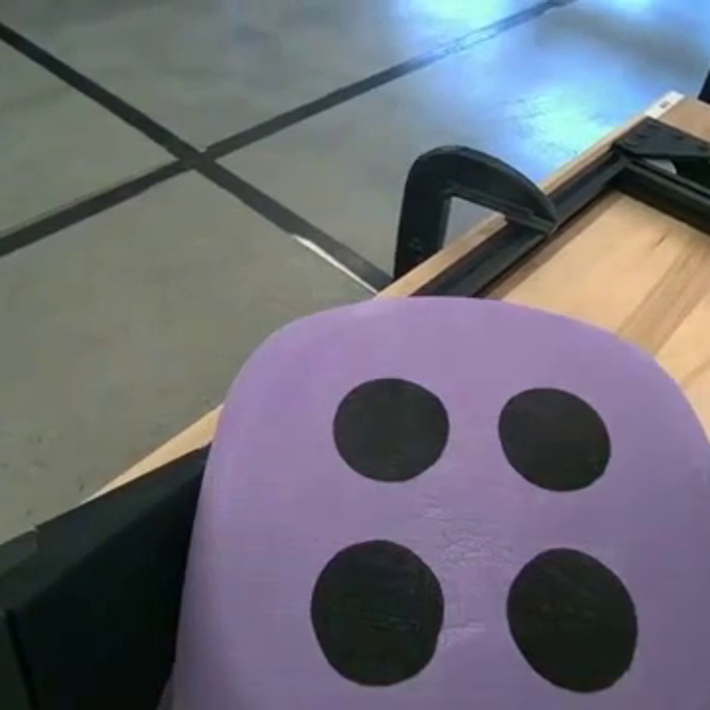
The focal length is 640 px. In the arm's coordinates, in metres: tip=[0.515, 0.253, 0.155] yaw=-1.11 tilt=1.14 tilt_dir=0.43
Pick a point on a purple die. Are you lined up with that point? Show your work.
Purple die: pixel (466, 545)
Going straight down, the gripper lands at: (469, 472)
Error right in the image ≈ -0.004 m
Error up in the image ≈ -0.021 m
Image right, in the arm's axes = (cos(yaw), sin(yaw)) = (cos(-1.11), sin(-1.11)) = (0.445, -0.896)
Image up, in the arm's axes = (-sin(yaw), cos(yaw)) = (0.896, 0.445)
Move = error right * image right + error up * image up = -0.004 * (0.445, -0.896) + (-0.021) * (0.896, 0.445) = (-0.021, -0.006) m
New position = tip + move = (0.515, 0.253) + (-0.021, -0.006) = (0.494, 0.247) m
Distance to move = sqrt((-0.021)^2 + (-0.006)^2) = 0.022 m
Lined up (within 0.02 m)? 0.022 >= 0.02, so no
